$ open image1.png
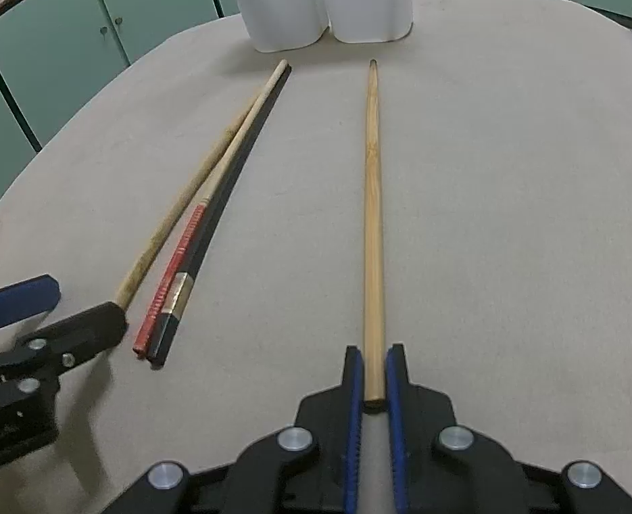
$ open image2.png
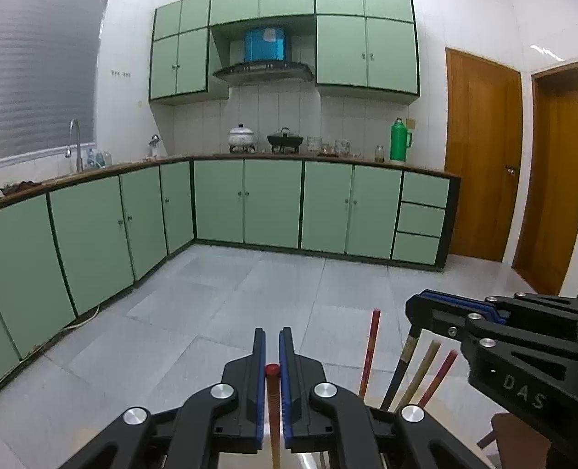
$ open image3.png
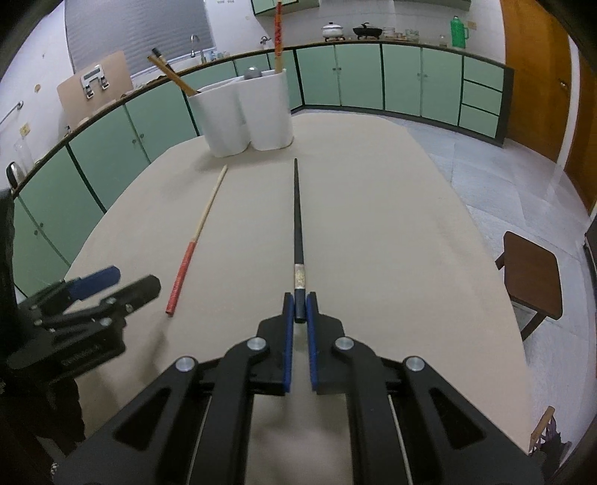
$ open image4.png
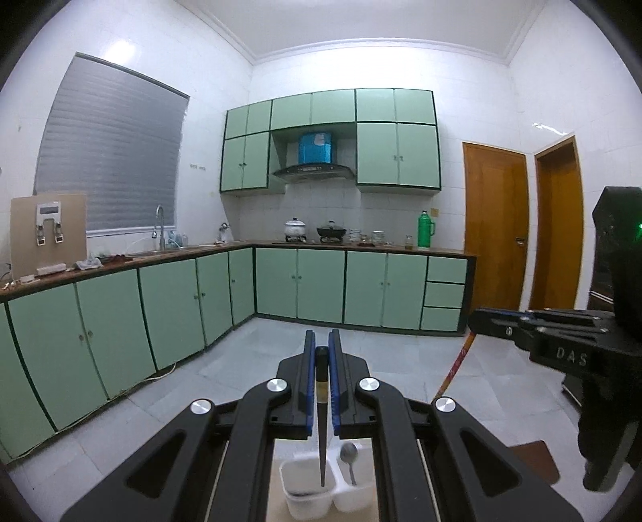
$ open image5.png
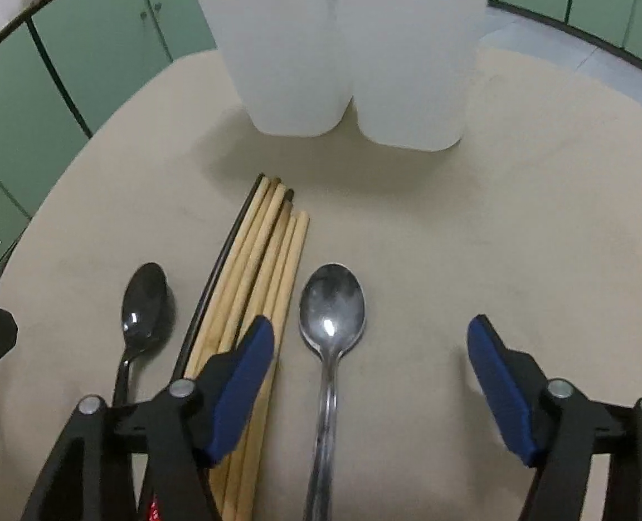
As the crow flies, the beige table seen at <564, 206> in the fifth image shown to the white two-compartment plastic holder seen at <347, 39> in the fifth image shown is 14.5 centimetres.
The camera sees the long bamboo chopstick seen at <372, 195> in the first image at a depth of 17.5 centimetres.
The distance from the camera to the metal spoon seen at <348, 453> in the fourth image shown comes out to 29.2 centimetres.
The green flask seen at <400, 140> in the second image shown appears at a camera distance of 187.5 centimetres.
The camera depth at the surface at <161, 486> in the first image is 6.5 centimetres.
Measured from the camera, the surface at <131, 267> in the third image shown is 21.1 centimetres away.
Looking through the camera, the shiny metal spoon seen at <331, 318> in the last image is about 14.1 centimetres away.
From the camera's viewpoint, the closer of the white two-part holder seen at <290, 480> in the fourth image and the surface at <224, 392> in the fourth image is the white two-part holder seen at <290, 480> in the fourth image.
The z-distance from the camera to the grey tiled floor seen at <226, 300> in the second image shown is 156.3 centimetres.
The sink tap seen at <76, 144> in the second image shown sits 147.8 centimetres from the camera.
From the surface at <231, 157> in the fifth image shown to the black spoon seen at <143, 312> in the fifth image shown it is 11.7 centimetres.
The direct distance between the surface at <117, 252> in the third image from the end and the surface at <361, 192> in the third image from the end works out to 31.6 centimetres.
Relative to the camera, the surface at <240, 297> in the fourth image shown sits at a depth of 224.0 centimetres.
